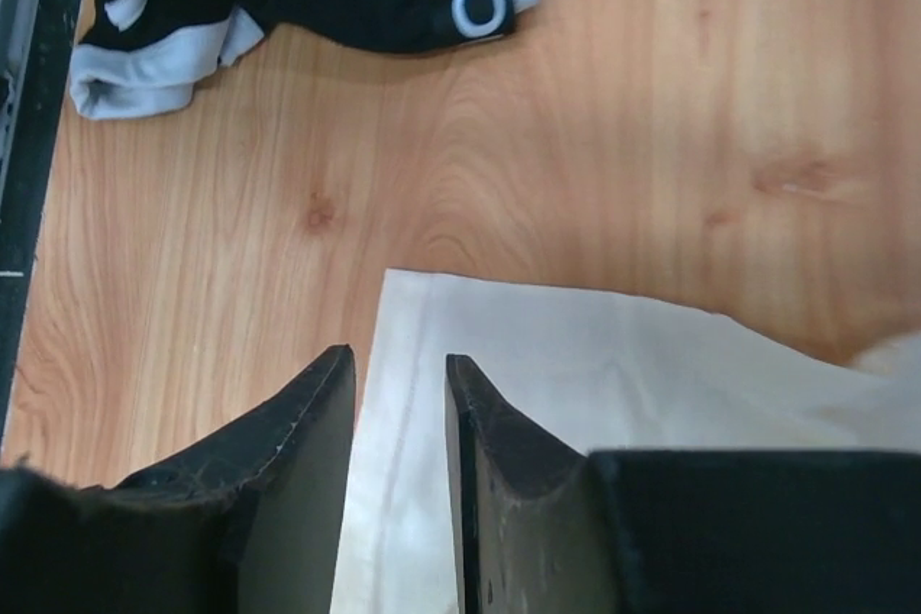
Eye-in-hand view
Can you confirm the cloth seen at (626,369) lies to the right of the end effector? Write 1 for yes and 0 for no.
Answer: 1
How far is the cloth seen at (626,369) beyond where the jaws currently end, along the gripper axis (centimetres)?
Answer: around 3.2 cm
